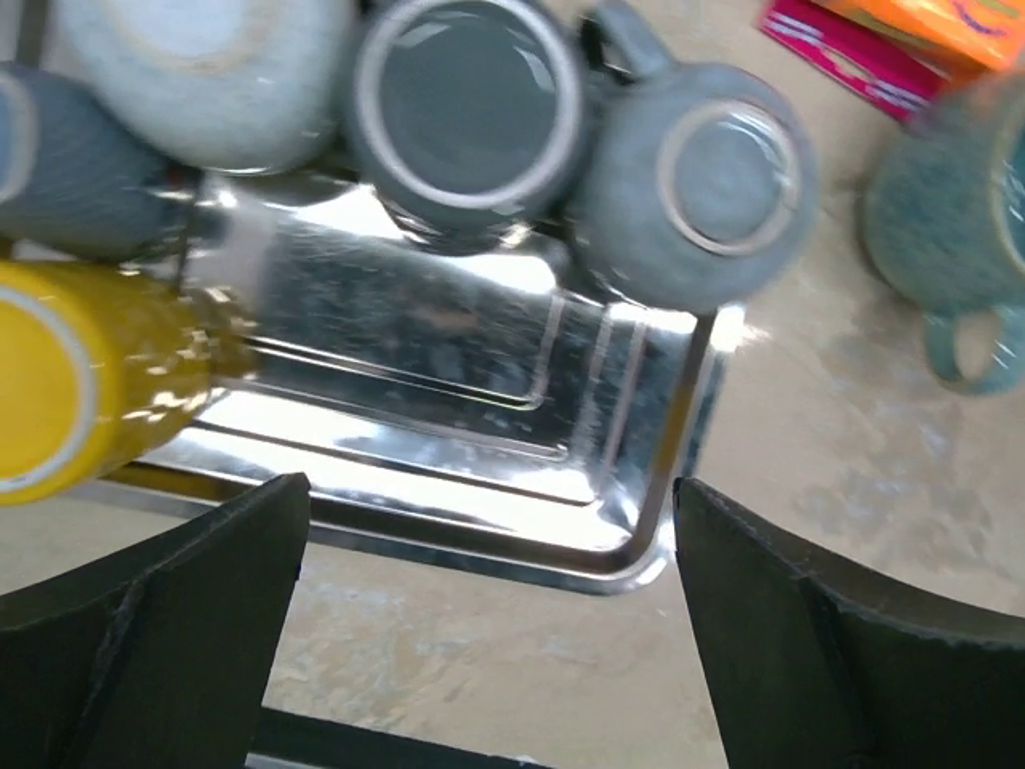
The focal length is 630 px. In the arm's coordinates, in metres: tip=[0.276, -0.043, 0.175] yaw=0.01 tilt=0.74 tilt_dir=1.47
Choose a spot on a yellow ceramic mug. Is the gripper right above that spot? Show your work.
Yellow ceramic mug: pixel (104, 353)
Going straight down, the gripper lands at: (467, 403)
Error right in the picture: about -0.125 m
Error up in the picture: about 0.029 m
Picture right, in the arm's axes = (cos(yaw), sin(yaw)) = (cos(0.01), sin(0.01)) = (1.000, 0.010)
Picture up, in the arm's axes = (-sin(yaw), cos(yaw)) = (-0.010, 1.000)
Move = error right * picture right + error up * picture up = -0.125 * (1.000, 0.010) + 0.029 * (-0.010, 1.000) = (-0.125, 0.028) m
Target = tip + move = (0.276, -0.043) + (-0.125, 0.028) = (0.151, -0.015) m
Distance to move = sqrt((-0.125)^2 + 0.028^2) = 0.128 m
Lined up (within 0.02 m)? 0.128 >= 0.02, so no
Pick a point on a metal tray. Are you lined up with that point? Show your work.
Metal tray: pixel (486, 417)
Going straight down, the gripper lands at: (467, 403)
Error right in the picture: about 0.009 m
Error up in the picture: about -0.007 m
Picture right, in the arm's axes = (cos(yaw), sin(yaw)) = (cos(0.01), sin(0.01)) = (1.000, 0.010)
Picture up, in the arm's axes = (-sin(yaw), cos(yaw)) = (-0.010, 1.000)
Move = error right * picture right + error up * picture up = 0.009 * (1.000, 0.010) + (-0.007) * (-0.010, 1.000) = (0.009, -0.007) m
Target = tip + move = (0.276, -0.043) + (0.009, -0.007) = (0.285, -0.050) m
Distance to move = sqrt(0.009^2 + (-0.007)^2) = 0.011 m
Lined up (within 0.02 m)? 0.011 < 0.02, so yes
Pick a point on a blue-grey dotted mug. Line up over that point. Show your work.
Blue-grey dotted mug: pixel (945, 196)
Going straight down, the gripper lands at: (467, 403)
Error right in the picture: about 0.194 m
Error up in the picture: about 0.094 m
Picture right, in the arm's axes = (cos(yaw), sin(yaw)) = (cos(0.01), sin(0.01)) = (1.000, 0.010)
Picture up, in the arm's axes = (-sin(yaw), cos(yaw)) = (-0.010, 1.000)
Move = error right * picture right + error up * picture up = 0.194 * (1.000, 0.010) + 0.094 * (-0.010, 1.000) = (0.193, 0.096) m
Target = tip + move = (0.276, -0.043) + (0.193, 0.096) = (0.469, 0.053) m
Distance to move = sqrt(0.193^2 + 0.096^2) = 0.216 m
Lined up before moving (within 0.02 m)? 0.216 >= 0.02, so no
